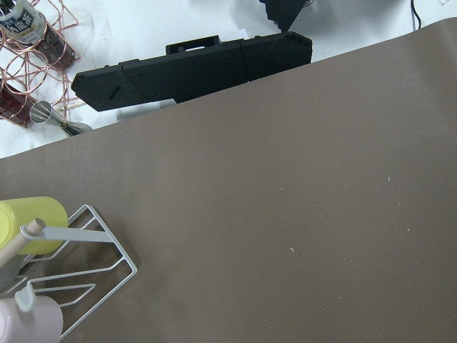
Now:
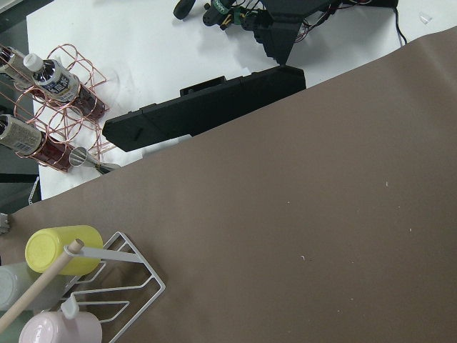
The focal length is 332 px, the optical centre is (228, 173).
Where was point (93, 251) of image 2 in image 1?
[56, 231]
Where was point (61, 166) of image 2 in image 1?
[19, 120]
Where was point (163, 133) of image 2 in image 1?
[144, 94]
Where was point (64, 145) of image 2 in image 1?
[24, 96]
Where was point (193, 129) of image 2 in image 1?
[180, 94]
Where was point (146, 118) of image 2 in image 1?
[125, 76]
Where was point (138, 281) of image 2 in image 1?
[106, 262]
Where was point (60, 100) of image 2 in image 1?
[21, 41]
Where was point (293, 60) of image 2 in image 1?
[296, 27]
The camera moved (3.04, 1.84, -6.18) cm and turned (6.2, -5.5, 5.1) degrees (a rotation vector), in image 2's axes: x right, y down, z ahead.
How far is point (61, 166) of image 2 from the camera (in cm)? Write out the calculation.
Same point in image 1: (19, 120)
Lens distortion: small
Without the rotation = (19, 120) rotated by (-6.2, 5.5, -5.1) degrees = (60, 174)
Shift in y = 174 - 166 = 8 px, too small to triangulate
Estimated depth ~ 73.8 cm
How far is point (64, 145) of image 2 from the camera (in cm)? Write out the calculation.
Same point in image 1: (24, 96)
Lens distortion: small
Without the rotation = (24, 96) rotated by (-6.2, 5.5, -5.1) degrees = (64, 152)
Shift in y = 152 - 145 = 7 px, too small to triangulate
Estimated depth ~ 73.0 cm
